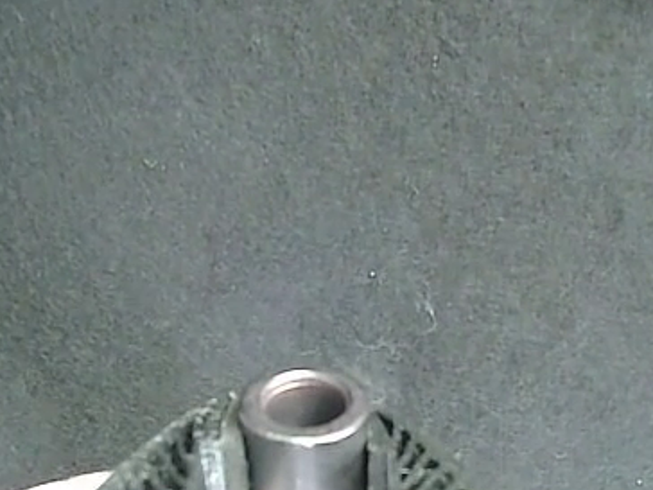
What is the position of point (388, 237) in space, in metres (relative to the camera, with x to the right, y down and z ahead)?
(0.019, -0.002, 0.246)

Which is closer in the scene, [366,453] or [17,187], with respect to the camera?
[366,453]

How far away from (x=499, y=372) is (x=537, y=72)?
0.092 m

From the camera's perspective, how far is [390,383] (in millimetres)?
254

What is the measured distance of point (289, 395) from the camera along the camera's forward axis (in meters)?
0.128

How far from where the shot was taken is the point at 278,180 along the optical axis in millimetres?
240

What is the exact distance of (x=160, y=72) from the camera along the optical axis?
0.233 metres

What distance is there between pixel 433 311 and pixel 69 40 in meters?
0.131

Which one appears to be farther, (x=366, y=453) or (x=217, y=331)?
(x=217, y=331)

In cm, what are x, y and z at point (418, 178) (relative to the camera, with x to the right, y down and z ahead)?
(2.7, -2.0, 24.4)

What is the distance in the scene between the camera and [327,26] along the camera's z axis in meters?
0.234

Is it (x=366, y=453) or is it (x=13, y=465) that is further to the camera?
(x=13, y=465)

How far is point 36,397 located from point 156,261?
56 millimetres

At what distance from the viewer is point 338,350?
0.823 feet

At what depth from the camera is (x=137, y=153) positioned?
23.6 centimetres

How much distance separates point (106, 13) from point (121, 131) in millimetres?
32

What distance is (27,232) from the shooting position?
0.779 feet

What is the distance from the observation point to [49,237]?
238 millimetres

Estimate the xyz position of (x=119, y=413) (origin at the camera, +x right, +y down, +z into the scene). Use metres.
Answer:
(-0.064, 0.052, 0.249)

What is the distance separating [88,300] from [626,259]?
0.165 meters

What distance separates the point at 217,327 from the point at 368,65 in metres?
0.089
